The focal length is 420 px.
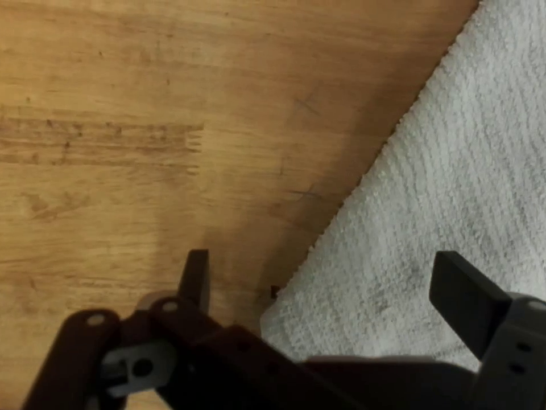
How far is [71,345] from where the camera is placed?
94 millimetres

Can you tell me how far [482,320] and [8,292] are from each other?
190 mm

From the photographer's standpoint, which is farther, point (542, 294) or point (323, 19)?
point (542, 294)

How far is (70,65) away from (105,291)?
100 millimetres

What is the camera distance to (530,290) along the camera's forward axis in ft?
0.645

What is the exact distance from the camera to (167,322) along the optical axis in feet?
0.347

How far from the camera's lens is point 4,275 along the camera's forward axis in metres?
0.180

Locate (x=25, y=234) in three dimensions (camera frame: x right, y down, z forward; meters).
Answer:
(-0.110, 0.013, 0.178)

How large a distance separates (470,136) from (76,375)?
16.8cm

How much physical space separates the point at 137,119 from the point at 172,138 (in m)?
0.016

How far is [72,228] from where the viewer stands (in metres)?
0.180

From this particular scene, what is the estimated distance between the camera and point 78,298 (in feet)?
0.605

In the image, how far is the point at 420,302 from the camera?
191 mm

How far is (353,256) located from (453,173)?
5.5 centimetres

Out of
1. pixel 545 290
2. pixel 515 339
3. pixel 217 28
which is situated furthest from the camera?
pixel 545 290

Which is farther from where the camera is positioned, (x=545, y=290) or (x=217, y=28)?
(x=545, y=290)

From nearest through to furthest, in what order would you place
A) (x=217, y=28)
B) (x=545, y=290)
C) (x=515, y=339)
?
1. (x=515, y=339)
2. (x=217, y=28)
3. (x=545, y=290)

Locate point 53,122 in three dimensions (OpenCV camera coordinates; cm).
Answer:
(-9.4, -3.5, 17.3)

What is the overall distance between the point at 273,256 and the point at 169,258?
4.7cm

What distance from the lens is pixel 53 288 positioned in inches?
7.19

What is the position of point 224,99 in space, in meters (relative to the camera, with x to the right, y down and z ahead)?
(-0.021, -0.045, 0.178)

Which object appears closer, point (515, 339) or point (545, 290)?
point (515, 339)

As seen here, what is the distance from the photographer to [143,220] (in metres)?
0.182
